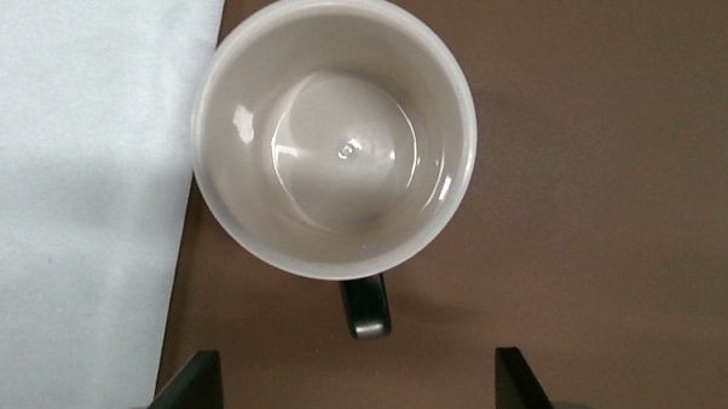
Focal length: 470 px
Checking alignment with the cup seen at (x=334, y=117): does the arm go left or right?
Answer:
left
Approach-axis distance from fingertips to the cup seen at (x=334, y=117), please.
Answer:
0.083 m
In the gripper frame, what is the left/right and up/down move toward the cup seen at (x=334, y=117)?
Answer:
left by 0.016 m, up by 0.085 m
